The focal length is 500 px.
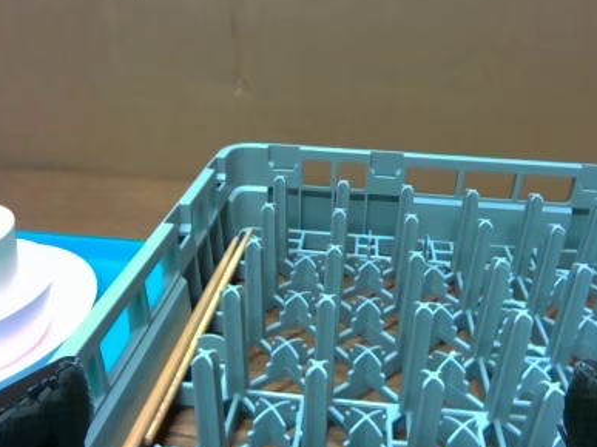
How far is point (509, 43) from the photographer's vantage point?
517mm

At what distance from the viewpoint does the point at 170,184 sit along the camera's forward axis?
63.1 centimetres

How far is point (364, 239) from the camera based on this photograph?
468 mm

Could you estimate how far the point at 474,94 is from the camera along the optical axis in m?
0.55

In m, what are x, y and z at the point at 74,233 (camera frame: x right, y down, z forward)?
(-0.226, 0.010, 0.522)

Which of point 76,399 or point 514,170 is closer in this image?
point 76,399

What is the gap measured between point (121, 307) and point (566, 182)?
406 millimetres

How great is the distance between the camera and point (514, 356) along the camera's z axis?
0.908 ft

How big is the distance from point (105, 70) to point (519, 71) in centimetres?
47.1

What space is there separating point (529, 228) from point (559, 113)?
0.20 meters

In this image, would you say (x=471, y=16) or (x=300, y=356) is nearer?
(x=300, y=356)

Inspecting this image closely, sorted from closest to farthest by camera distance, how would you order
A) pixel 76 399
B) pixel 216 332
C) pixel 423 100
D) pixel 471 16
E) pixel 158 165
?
pixel 76 399, pixel 216 332, pixel 471 16, pixel 423 100, pixel 158 165

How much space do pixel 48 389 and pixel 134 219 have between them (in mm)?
483

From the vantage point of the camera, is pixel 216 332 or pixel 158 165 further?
pixel 158 165

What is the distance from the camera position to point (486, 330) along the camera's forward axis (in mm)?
327

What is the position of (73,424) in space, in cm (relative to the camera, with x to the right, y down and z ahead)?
(-4.1, 3.6, 9.4)

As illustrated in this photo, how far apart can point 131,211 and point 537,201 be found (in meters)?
0.41

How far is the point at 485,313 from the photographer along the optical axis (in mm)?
322

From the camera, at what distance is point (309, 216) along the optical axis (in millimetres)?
479

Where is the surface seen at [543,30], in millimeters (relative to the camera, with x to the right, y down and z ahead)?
(260, -205, 506)

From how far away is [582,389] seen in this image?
0.289 feet

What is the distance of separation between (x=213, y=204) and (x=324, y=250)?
0.12 meters

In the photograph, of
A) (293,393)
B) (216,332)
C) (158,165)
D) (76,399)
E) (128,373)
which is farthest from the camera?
(158,165)
